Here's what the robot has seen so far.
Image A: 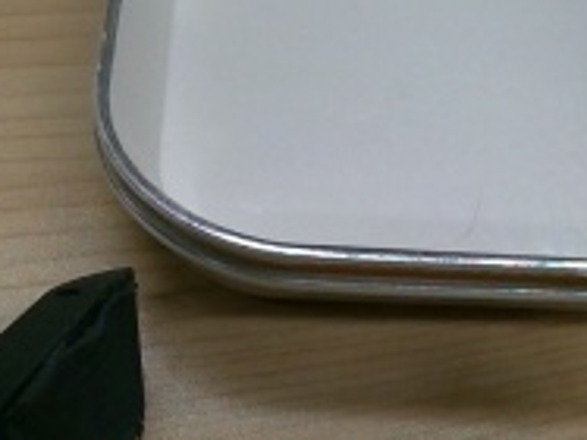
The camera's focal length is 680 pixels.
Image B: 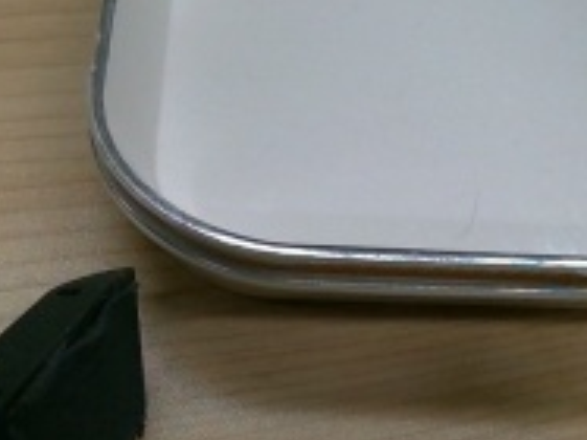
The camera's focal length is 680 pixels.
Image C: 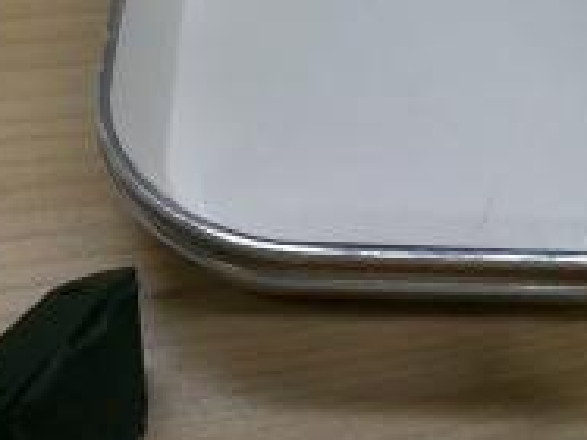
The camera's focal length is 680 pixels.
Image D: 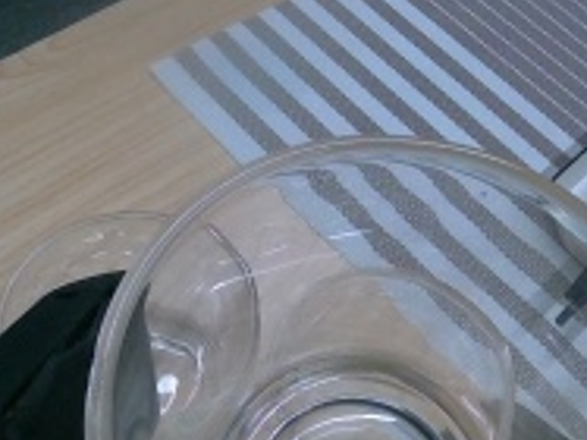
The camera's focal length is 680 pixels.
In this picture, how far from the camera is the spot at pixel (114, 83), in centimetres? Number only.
34.7
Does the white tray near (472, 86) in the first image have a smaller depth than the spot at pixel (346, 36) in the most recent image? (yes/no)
yes
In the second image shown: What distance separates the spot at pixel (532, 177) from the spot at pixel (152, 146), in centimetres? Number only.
7.3
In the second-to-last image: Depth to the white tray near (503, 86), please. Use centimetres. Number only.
14.2
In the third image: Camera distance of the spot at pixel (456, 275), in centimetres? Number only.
9.7
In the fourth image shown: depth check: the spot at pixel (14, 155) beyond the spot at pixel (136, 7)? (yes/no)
no
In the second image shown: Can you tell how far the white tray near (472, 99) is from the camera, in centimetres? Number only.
14.4
